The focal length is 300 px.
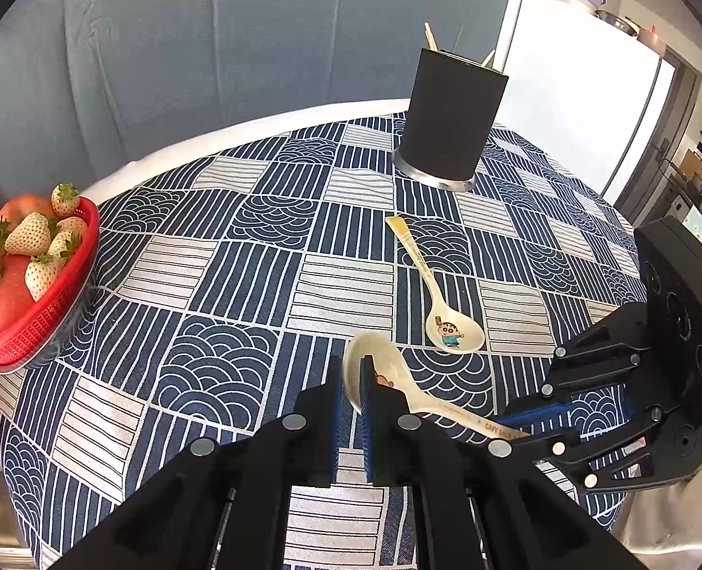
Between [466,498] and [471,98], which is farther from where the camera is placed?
[471,98]

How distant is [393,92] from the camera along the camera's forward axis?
1.748ft

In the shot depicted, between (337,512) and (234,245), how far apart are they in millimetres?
211

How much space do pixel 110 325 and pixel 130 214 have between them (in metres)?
0.145

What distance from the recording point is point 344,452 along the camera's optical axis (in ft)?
0.483

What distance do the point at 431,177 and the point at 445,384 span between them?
0.250 metres

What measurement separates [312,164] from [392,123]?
223mm

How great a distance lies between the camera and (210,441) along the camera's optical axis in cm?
6.5

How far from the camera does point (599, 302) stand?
0.255 metres

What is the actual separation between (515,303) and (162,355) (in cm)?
28.4

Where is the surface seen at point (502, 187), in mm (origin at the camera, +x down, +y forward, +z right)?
(-143, 372, 221)

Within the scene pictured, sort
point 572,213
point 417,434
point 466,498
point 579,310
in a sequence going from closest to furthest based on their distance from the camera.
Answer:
point 466,498, point 417,434, point 579,310, point 572,213

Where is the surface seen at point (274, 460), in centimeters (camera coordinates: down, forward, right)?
(4.3, 6.2, -1.9)

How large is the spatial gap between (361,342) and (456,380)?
9.6cm

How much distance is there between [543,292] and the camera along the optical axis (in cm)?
24.9

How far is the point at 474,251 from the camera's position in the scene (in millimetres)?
268

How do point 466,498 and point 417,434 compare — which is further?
point 417,434

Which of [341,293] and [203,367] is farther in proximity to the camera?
[341,293]

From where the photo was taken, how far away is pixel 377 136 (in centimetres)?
41.4

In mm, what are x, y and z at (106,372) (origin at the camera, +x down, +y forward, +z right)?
(60, 146, -171)

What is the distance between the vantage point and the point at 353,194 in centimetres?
30.1

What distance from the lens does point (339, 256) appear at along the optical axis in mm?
241

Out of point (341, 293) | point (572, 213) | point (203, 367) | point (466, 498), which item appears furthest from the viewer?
point (572, 213)
